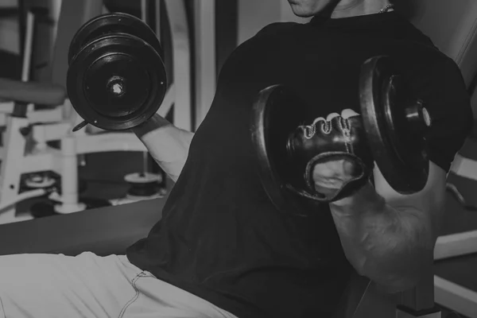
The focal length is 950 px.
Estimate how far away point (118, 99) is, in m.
2.006
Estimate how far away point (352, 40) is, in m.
1.876
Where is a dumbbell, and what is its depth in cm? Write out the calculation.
Position in the image: (379, 128)
Edges: (254, 149), (430, 120)
Size in pixels = √((430 - 254)² + (149 - 120)²) = 178 px
Actual size ≈ 26.8 cm
Depth = focal length · actual size / size in pixels = 950 · 26.8 / 178 = 143.0 cm
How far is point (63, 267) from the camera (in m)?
1.936
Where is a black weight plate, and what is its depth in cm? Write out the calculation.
Position in the image: (393, 126)
Edges: (372, 58), (412, 191)
Size in pixels = √((412 - 372)² + (191 - 58)²) = 139 px
Actual size ≈ 20.6 cm
Depth = focal length · actual size / size in pixels = 950 · 20.6 / 139 = 140.8 cm
